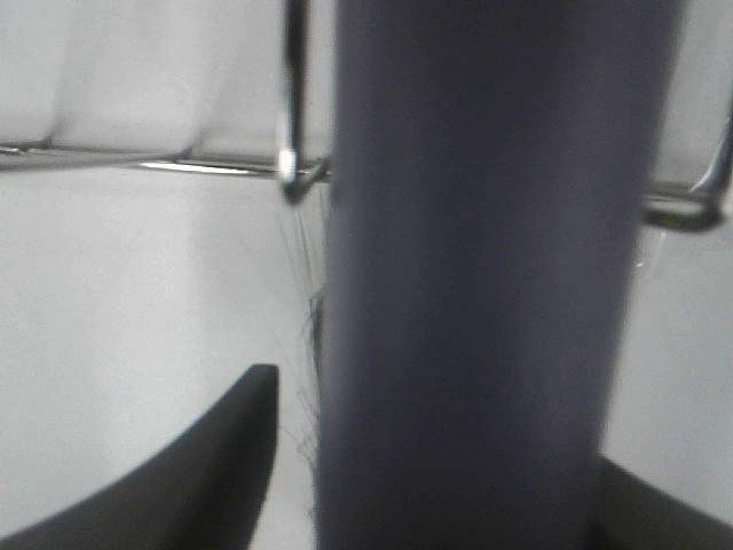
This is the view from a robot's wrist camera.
<question>From this vantage point, how far off is the point at (652, 427)? Reply in plain English.</question>
<answer>The estimated depth of the point at (652, 427) from the camera is 181 mm.</answer>
<question>Work out how far the point at (247, 336) is from the camera's viewpoint. Reply in plain English.</question>
<answer>The point at (247, 336) appears at a camera distance of 171 mm.</answer>
<question>Which object lies further away from the lens, the point at (18, 288) or the point at (147, 487)? Reply in plain English.</question>
<answer>Comparing the point at (147, 487) and the point at (18, 288), the more distant object is the point at (18, 288).</answer>
<question>Depth reading at the point at (86, 324)? Reply in plain English.</question>
<answer>The distance between the camera and the point at (86, 324) comes out to 169 mm.</answer>
<question>Tell me how far it is between the point at (18, 288) and the point at (86, 324). Reply in plain English.</question>
<answer>The direct distance between the point at (18, 288) and the point at (86, 324) works out to 21 mm.</answer>
